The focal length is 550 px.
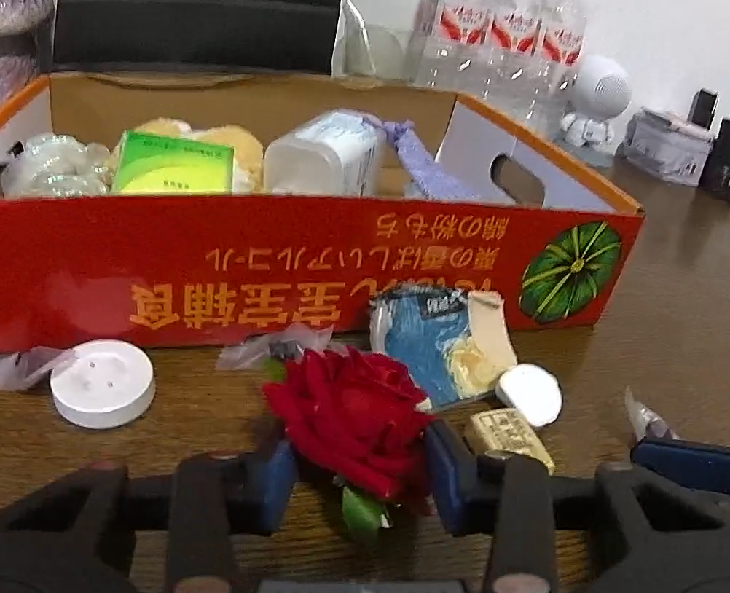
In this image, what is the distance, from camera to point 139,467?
0.16 metres

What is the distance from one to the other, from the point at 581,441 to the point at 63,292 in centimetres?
20.9

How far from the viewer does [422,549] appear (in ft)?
0.50

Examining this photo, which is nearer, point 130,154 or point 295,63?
point 130,154

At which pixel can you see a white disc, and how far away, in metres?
(104,385), 0.176 metres

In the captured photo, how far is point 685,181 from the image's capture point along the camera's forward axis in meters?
0.64

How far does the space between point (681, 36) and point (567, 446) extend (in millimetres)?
685

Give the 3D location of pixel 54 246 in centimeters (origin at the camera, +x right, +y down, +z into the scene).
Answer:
(-11.0, -1.8, 17.0)

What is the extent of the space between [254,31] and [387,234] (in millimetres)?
311

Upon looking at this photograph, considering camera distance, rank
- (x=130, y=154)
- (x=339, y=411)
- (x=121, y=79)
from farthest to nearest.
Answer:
(x=121, y=79) > (x=130, y=154) > (x=339, y=411)

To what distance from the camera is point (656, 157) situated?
24.52 inches

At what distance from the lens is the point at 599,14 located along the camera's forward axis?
572 millimetres

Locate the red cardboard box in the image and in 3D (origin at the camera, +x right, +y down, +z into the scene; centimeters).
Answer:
(265,274), at (-3.7, -0.8, 20.1)

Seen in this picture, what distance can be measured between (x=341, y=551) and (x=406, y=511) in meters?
0.03

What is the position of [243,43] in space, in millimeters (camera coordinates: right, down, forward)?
(-103, -216, 423)

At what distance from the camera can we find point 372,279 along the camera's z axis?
0.22 metres

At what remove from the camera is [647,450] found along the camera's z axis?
0.17 metres

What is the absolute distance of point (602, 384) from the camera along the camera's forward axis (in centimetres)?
23.8

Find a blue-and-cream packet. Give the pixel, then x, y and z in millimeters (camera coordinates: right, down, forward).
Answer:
[441, 347], at (30, 20, 214)
